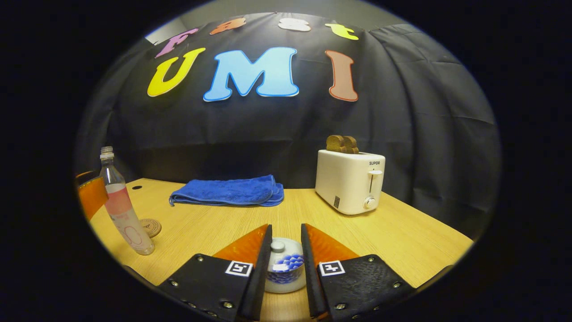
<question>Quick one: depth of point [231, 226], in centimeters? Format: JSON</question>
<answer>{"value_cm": 26.8}</answer>
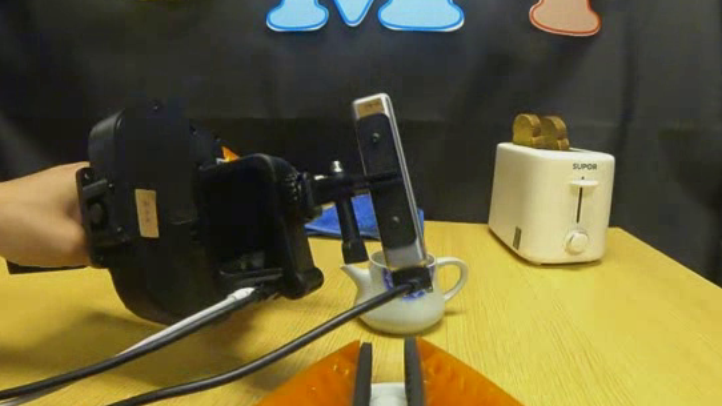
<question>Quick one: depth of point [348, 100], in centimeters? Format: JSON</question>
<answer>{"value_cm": 70.9}</answer>
